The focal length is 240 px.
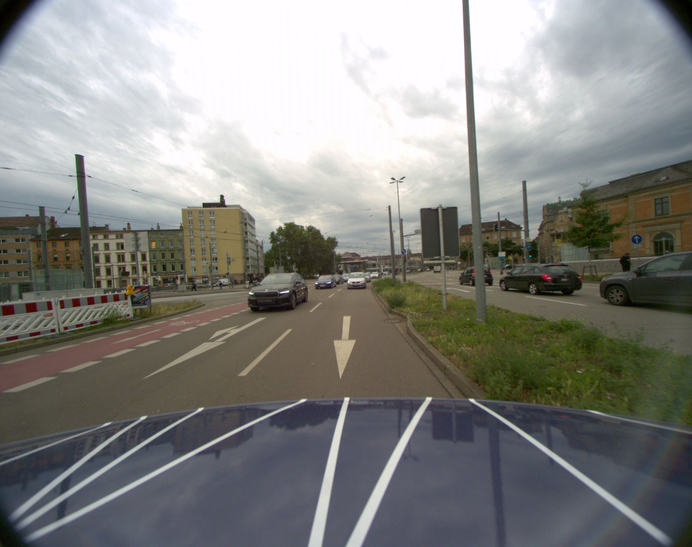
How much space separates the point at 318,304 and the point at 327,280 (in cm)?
1313

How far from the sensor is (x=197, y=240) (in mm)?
70263

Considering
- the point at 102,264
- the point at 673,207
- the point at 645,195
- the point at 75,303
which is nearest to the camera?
the point at 75,303

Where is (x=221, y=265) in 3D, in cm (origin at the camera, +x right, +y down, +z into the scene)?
(-3694, -330, 7133)

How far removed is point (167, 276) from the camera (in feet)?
226

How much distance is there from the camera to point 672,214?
3232 cm

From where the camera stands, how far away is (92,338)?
275 inches

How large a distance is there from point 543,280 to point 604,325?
17.3 feet

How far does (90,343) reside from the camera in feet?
21.9

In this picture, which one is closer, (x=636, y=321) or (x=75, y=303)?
(x=636, y=321)

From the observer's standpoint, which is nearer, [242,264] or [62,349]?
[62,349]

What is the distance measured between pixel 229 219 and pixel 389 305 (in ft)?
244

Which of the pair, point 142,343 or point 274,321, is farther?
point 274,321

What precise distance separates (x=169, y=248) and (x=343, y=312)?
256 ft

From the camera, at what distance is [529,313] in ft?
25.8

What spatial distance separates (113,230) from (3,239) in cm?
2555

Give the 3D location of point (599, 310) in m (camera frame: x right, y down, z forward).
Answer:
(8.29, 1.13, 8.00)

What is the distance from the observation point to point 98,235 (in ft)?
218

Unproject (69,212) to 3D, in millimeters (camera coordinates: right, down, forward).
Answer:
(-14432, -3314, 12601)

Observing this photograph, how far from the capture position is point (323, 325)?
301 inches

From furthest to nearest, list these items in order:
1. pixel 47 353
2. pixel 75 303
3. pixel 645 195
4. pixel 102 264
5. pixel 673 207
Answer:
pixel 102 264, pixel 645 195, pixel 673 207, pixel 75 303, pixel 47 353

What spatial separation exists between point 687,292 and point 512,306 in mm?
4068

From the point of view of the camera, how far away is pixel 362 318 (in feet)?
28.8
